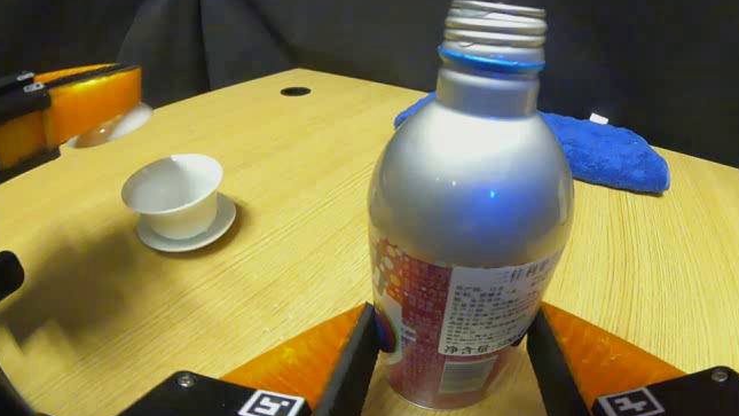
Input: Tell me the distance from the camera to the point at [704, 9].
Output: 22.9 centimeters
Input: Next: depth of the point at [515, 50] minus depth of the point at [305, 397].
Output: -2.4 centimeters
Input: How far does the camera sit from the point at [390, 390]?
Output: 17.7 centimeters
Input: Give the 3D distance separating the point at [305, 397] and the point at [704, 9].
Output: 52.9 centimeters
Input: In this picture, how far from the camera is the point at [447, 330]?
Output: 10.6 centimeters
